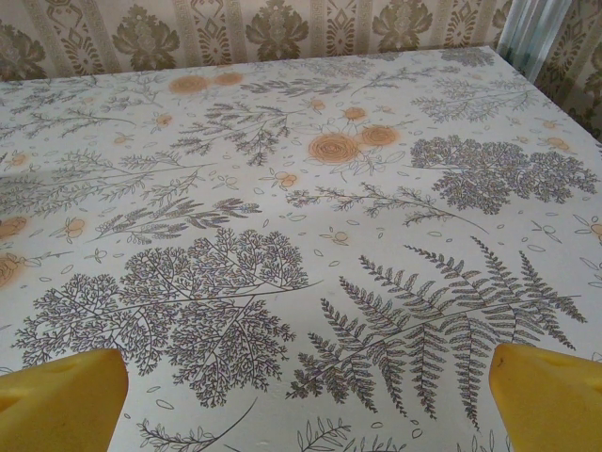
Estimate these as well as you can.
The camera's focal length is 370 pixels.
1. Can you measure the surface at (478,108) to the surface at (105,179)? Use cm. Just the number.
32.2
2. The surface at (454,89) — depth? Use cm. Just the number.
35.7
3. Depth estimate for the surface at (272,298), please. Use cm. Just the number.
20.2
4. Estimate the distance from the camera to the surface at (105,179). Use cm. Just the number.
27.4
